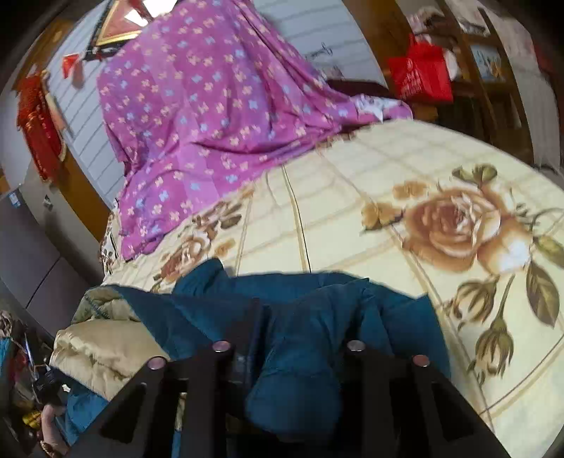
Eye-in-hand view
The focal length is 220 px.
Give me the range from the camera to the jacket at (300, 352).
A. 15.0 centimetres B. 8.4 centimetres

B. 8.4 centimetres

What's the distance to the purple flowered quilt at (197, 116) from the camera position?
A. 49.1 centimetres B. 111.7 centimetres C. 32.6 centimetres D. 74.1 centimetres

D. 74.1 centimetres

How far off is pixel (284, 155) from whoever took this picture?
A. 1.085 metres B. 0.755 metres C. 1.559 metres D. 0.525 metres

B. 0.755 metres

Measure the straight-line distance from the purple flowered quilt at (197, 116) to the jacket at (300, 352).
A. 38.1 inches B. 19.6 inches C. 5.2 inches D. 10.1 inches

A. 38.1 inches

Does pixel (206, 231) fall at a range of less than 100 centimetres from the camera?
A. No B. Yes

B. Yes

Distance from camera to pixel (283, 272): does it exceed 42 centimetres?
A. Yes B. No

B. No

